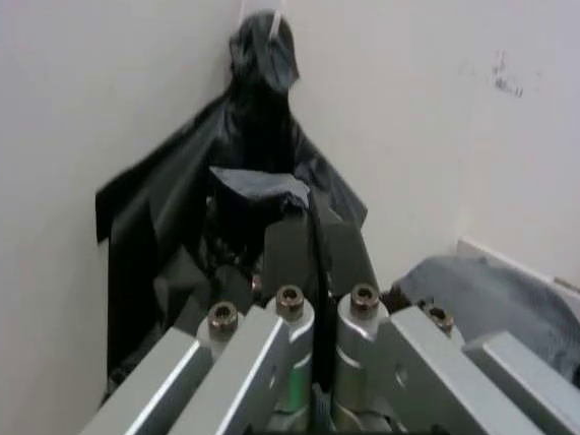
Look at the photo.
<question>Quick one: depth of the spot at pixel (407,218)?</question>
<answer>Close to 592 mm.</answer>
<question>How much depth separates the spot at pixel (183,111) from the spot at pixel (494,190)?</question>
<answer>About 385 mm.</answer>
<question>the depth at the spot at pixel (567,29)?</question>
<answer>About 743 mm.</answer>
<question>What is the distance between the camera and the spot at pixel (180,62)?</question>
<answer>334 mm.</answer>
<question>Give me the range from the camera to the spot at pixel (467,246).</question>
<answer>672 mm from the camera.</answer>
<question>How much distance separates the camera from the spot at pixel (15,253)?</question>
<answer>292 mm.</answer>
